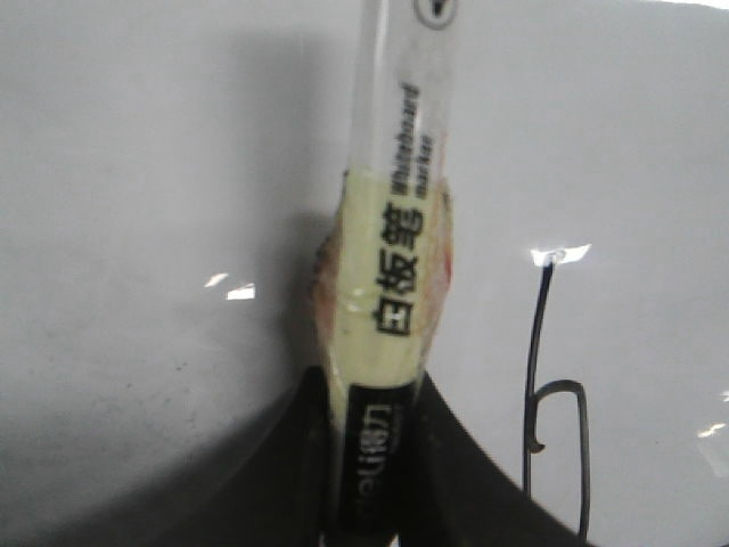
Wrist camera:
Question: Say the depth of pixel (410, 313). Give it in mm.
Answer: Looks like 92mm.

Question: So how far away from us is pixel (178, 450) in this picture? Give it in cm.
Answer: Pixel (178, 450) sits about 11.7cm away.

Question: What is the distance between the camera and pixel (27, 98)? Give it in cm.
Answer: I'd estimate 9.6cm.

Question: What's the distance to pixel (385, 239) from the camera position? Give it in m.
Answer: The camera is 0.089m from pixel (385, 239).

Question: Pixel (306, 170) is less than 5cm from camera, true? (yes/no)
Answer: No

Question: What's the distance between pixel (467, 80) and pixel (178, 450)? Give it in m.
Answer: Just about 0.098m.

